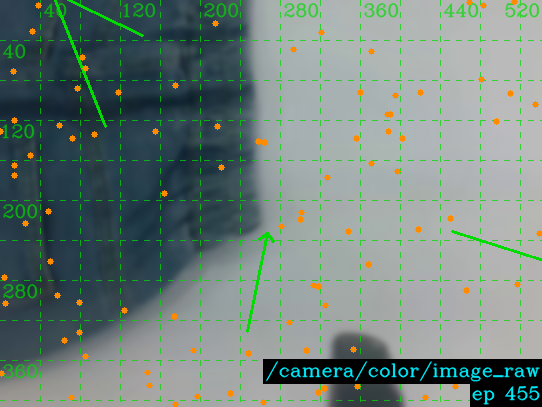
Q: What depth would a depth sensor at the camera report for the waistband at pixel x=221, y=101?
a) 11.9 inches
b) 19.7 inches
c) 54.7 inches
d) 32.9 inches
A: b
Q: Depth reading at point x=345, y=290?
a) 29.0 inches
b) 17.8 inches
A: b
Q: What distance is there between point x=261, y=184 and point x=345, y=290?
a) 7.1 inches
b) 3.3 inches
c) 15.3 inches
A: b
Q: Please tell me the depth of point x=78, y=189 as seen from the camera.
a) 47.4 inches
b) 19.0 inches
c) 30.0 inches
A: b
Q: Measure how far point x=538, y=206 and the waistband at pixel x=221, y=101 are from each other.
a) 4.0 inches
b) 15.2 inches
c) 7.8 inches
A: c
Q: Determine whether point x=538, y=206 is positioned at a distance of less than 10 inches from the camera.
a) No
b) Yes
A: a
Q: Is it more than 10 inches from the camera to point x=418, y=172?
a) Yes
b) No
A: a
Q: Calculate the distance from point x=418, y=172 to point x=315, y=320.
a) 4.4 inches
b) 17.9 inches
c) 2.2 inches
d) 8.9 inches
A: a
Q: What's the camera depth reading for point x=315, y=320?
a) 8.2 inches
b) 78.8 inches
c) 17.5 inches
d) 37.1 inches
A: c
